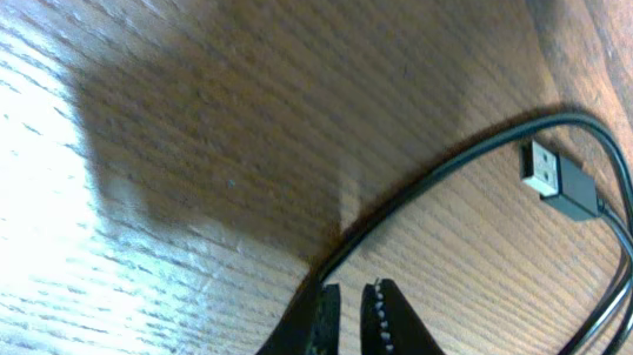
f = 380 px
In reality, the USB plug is 0.6in wide.
